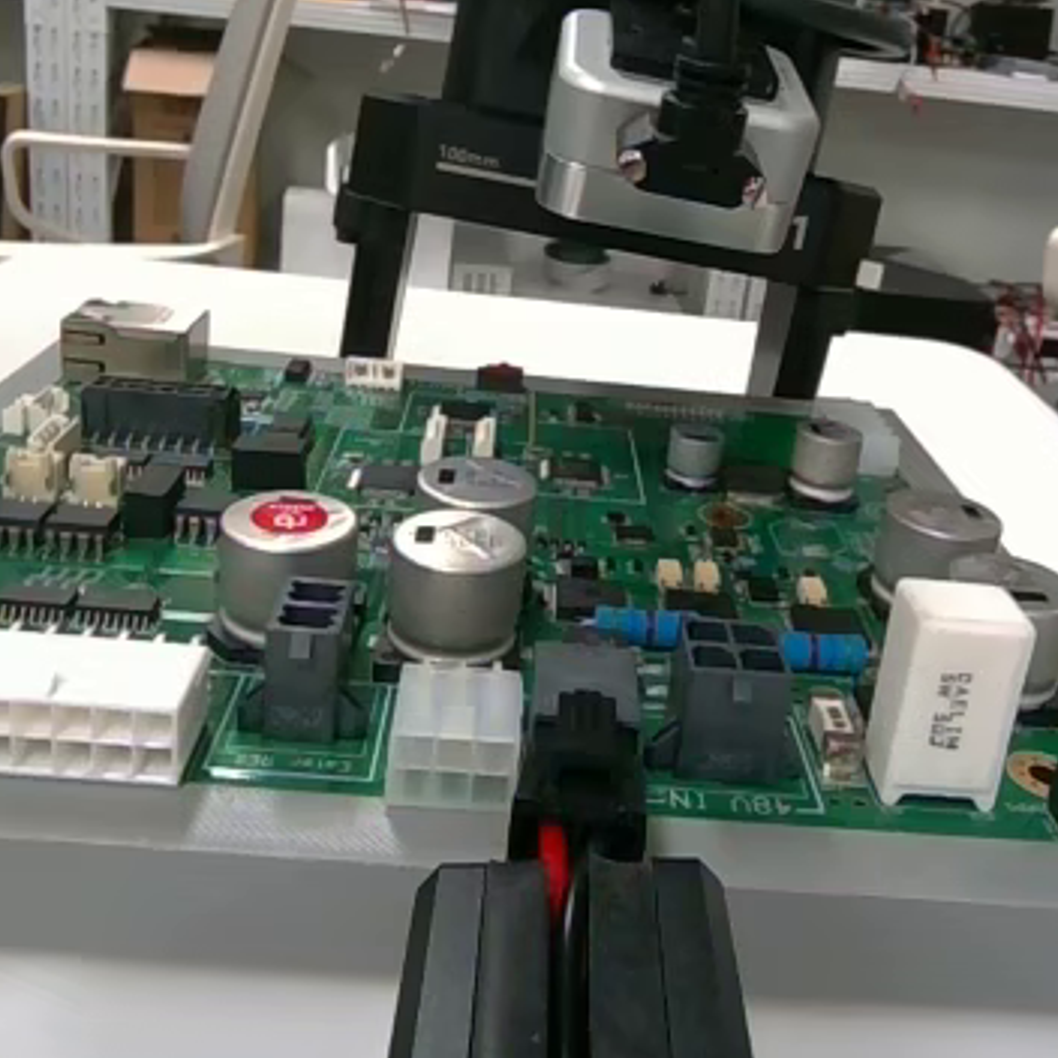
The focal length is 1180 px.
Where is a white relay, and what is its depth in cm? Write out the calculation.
Pixel: (942, 686)
Edges: (925, 797), (971, 585)
Size in the image = sqrt((971 - 925)^2 + (797 - 585)^2) = 217 px
Physical size ≈ 2.5 cm
Distance = focal length * physical size / size in the image = 1180 * 2.5 / 217 = 13.6 cm
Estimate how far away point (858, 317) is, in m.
2.768
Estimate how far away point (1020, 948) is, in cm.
12.4
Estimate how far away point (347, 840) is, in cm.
12.3
